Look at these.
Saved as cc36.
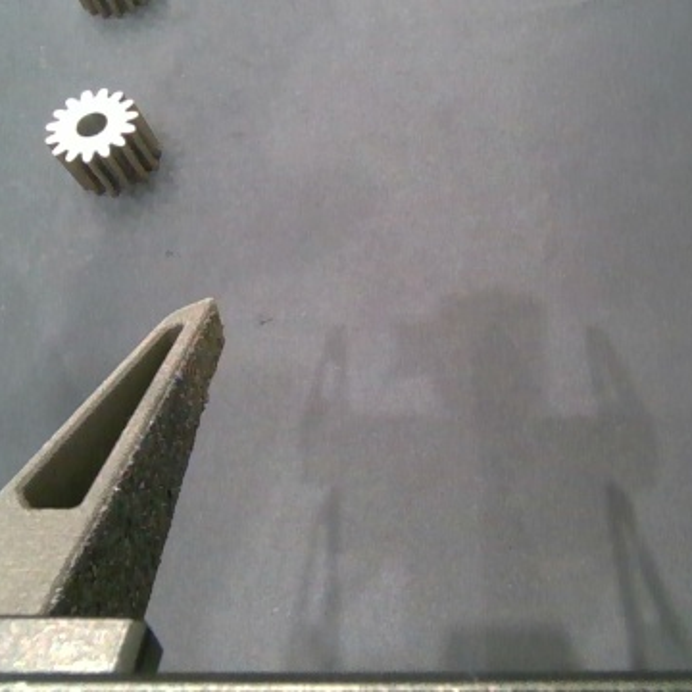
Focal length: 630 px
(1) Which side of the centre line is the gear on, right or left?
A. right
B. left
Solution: B. left
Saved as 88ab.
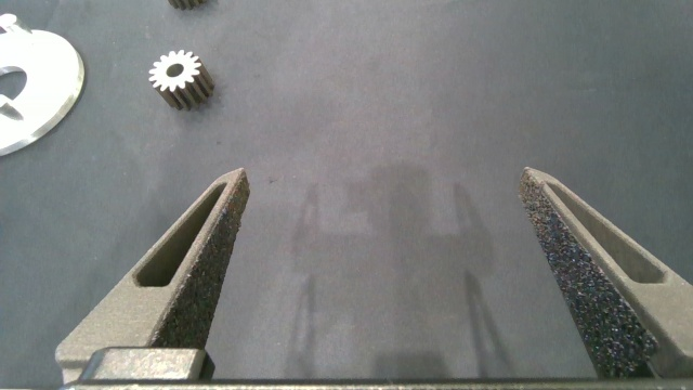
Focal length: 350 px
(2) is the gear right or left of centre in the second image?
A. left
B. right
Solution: A. left
